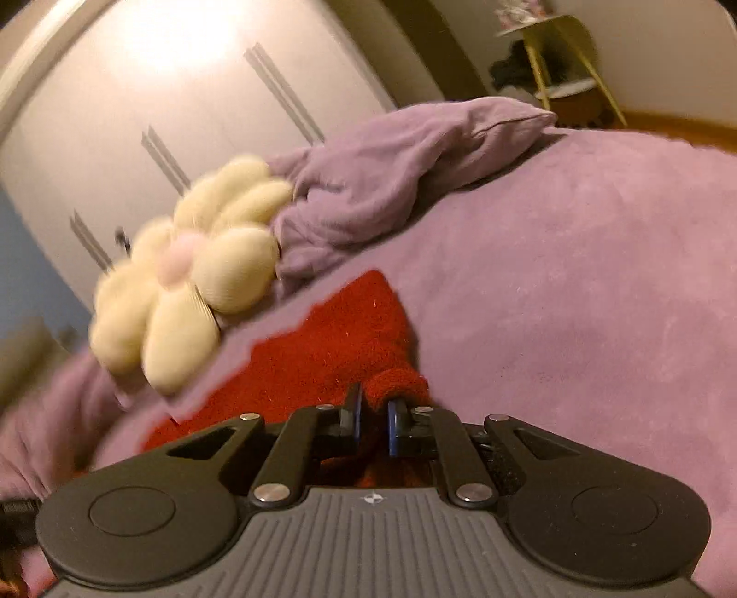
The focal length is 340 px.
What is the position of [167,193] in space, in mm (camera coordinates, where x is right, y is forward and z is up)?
(-1234, 1720, 718)

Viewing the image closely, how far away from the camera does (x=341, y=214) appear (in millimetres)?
429

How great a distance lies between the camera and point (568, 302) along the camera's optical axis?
183 mm

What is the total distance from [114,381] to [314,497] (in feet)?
2.42

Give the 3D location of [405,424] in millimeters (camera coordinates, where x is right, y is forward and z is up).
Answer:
(10, 100, -34)

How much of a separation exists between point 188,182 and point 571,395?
2.14 metres

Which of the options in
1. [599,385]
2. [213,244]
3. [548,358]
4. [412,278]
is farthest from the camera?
[213,244]

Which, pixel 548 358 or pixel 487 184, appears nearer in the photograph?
pixel 548 358

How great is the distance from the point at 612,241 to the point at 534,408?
0.438 ft

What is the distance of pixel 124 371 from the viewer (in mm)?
533

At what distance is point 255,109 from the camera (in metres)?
1.62

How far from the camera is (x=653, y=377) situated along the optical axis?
116 millimetres

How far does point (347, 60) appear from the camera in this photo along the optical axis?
5.144ft

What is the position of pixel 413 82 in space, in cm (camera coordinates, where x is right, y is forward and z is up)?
(41.7, 293.2, 235.2)

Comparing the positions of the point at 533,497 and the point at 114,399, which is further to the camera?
the point at 114,399

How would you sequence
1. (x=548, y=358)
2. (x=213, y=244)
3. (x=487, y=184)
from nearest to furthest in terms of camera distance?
1. (x=548, y=358)
2. (x=487, y=184)
3. (x=213, y=244)

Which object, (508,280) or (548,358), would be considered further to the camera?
(508,280)

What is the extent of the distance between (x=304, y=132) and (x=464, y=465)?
2.02 metres

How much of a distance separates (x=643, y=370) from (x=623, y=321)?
3.5cm

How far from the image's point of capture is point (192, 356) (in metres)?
0.48

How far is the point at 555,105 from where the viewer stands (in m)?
1.44

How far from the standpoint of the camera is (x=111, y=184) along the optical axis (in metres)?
1.59

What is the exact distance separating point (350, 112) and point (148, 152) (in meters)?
1.24
